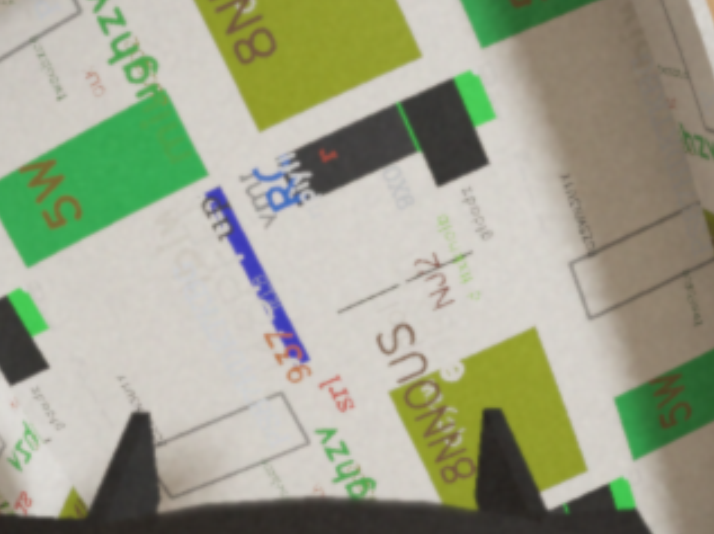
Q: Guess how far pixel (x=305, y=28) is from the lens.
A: around 152 mm
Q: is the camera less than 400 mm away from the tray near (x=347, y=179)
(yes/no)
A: yes
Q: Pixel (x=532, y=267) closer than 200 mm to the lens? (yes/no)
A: yes
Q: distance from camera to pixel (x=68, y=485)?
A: around 177 mm
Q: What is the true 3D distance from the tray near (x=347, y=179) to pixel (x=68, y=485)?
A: around 100 mm
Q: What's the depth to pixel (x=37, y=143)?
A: around 155 mm
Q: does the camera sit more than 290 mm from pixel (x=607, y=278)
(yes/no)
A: no
